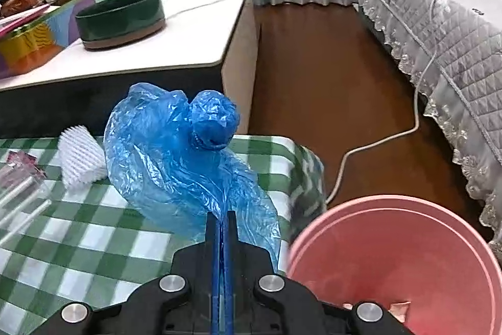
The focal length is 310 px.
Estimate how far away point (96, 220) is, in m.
0.308
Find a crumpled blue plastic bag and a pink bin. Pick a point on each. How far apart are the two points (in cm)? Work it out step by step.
Crumpled blue plastic bag: at (179, 158), depth ≈ 13.0 cm
Pink bin: at (399, 272), depth ≈ 35.0 cm
Gap in the image plane ≈ 30.9 cm
Depth gap = 35.0 − 13.0 = 22.0 cm
Total distance = √(gap in the image plane² + depth gap²) = √(30.9² + 22.0²) = 37.9 cm
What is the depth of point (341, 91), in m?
1.043
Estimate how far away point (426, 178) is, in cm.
67.5
